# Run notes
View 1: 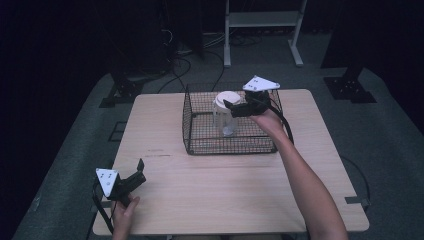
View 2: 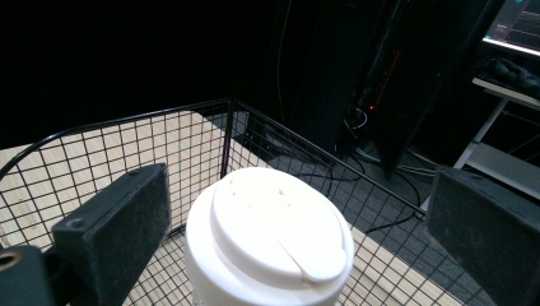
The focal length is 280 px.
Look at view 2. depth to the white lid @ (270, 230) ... 13 centimeters
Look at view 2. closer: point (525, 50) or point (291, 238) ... point (291, 238)
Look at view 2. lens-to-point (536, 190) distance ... 142 centimeters
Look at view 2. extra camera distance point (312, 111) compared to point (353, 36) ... 30 centimeters
